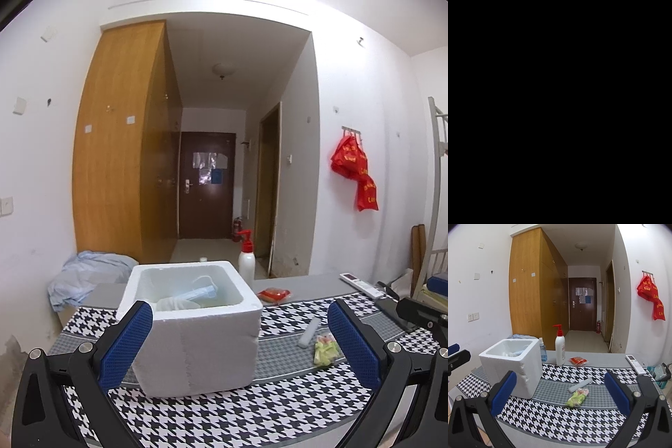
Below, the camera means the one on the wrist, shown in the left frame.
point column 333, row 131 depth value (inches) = 53.3
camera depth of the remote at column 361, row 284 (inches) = 22.4
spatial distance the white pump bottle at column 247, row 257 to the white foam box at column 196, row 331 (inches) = 11.3
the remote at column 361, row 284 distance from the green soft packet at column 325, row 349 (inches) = 15.1
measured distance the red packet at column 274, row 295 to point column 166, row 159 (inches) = 90.9
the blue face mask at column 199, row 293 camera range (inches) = 13.5
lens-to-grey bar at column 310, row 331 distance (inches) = 15.3
